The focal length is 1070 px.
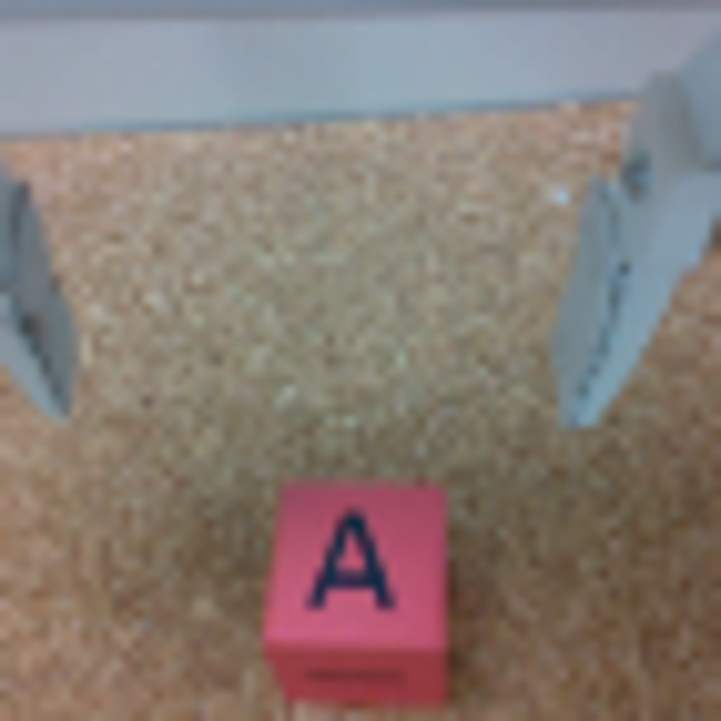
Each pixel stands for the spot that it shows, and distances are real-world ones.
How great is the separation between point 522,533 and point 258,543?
62 millimetres

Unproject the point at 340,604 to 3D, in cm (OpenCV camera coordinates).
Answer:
(-0.4, 4.7, 20.5)

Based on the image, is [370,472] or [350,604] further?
[370,472]

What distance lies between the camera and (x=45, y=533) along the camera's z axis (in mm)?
258

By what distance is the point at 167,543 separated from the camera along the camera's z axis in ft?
0.833

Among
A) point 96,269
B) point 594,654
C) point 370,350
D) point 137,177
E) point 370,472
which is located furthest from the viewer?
point 137,177

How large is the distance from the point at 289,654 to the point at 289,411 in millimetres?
81

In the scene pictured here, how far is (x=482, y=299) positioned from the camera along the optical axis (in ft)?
0.950

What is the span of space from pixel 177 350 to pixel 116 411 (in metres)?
0.024

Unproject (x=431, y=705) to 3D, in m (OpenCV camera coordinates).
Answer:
(0.015, 0.073, 0.226)

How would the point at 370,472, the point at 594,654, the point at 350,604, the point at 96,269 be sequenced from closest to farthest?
the point at 350,604
the point at 594,654
the point at 370,472
the point at 96,269

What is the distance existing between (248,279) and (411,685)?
129 millimetres

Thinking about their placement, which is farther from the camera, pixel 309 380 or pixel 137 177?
pixel 137 177

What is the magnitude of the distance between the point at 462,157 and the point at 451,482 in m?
0.112

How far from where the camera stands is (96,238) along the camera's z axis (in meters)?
0.314

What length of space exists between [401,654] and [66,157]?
0.674 ft

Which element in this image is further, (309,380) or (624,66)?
(624,66)

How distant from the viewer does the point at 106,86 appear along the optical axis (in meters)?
0.342

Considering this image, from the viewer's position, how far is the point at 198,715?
0.230 m

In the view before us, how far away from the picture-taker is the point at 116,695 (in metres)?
0.233

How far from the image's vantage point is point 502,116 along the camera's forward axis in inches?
13.05

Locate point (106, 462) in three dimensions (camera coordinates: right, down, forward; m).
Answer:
(-0.064, 0.026, 0.269)

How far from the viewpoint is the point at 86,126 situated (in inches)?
13.51
